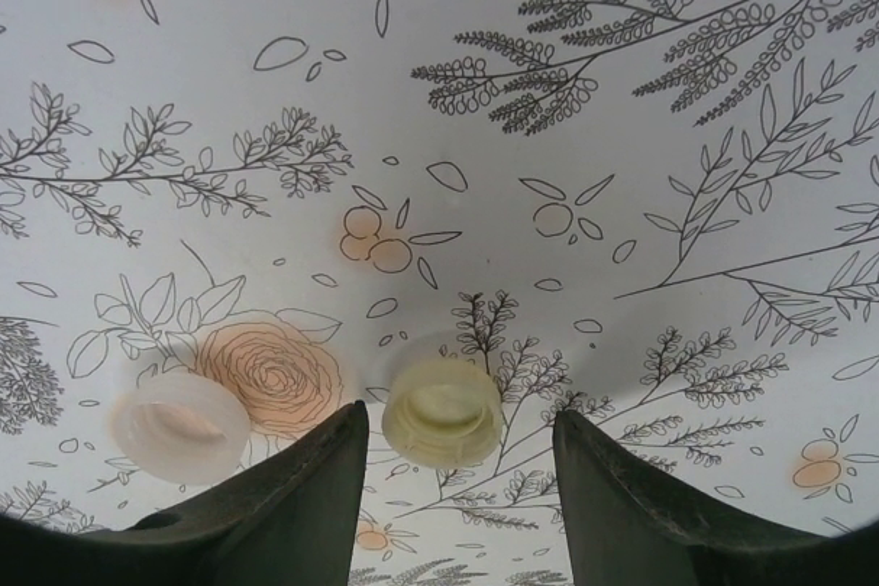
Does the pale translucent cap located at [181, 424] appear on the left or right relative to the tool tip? Left.
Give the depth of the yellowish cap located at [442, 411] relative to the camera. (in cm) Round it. Roughly 15 centimeters.
